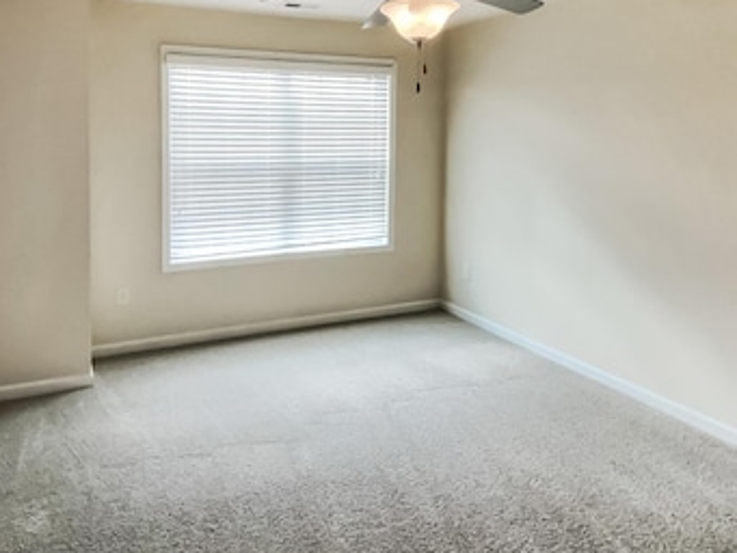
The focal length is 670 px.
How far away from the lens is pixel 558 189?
4.46 metres

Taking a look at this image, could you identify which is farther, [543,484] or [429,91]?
[429,91]

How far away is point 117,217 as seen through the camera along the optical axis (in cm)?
434

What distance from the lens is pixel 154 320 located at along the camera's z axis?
461 cm

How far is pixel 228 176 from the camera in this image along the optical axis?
4684mm

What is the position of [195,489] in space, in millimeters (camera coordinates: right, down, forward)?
(-749, 897, 2929)

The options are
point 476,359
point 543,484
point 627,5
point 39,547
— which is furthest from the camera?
point 476,359

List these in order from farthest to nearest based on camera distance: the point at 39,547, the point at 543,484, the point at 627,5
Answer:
the point at 627,5
the point at 543,484
the point at 39,547

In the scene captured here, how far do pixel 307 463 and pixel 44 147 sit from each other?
222 cm

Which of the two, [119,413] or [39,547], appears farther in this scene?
[119,413]

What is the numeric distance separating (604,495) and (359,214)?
290 cm

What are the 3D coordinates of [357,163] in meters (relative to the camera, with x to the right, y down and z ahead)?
(-0.10, -0.91, 5.22)

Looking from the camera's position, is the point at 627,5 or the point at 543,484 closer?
the point at 543,484

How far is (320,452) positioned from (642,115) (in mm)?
2532

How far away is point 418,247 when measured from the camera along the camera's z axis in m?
5.61

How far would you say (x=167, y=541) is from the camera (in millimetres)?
2563

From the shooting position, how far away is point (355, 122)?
514 cm

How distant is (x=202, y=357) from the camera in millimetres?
4513

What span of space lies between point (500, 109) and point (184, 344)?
2832 millimetres

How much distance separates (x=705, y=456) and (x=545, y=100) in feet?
7.57

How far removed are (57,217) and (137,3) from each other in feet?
5.07

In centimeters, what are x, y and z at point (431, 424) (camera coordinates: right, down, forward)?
(32, 76, 365)

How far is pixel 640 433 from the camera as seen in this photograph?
365 cm
